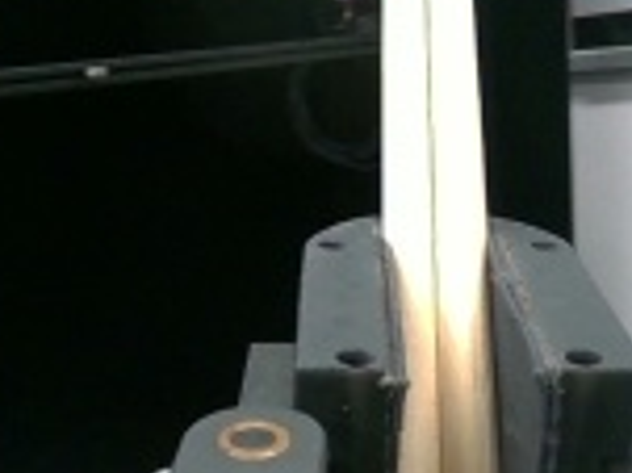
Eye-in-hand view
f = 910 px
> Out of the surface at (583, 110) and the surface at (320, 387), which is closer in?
The surface at (320, 387)
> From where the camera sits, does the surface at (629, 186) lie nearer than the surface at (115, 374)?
No
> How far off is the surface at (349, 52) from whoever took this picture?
Approximately 1.66 meters
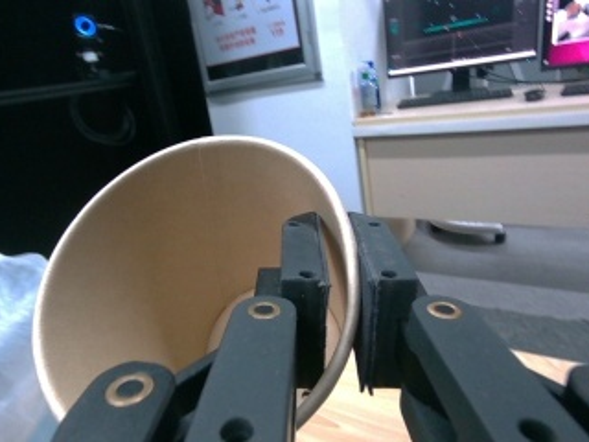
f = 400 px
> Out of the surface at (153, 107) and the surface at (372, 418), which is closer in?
The surface at (372, 418)
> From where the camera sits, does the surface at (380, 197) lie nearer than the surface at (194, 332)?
No
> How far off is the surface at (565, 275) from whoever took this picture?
Approximately 1.60 meters
